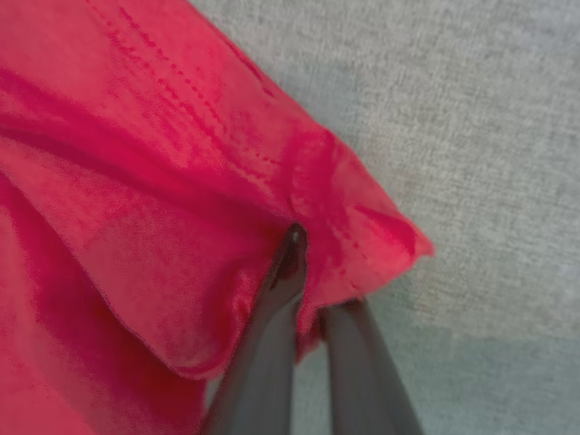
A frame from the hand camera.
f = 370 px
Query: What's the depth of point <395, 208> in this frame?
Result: Approx. 3.1 inches
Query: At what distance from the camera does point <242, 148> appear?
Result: Approx. 3.1 inches
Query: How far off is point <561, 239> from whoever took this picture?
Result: Approx. 3.5 inches
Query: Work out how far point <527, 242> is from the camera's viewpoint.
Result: Approx. 3.5 inches
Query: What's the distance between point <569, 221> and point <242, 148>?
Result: Approx. 3.2 inches
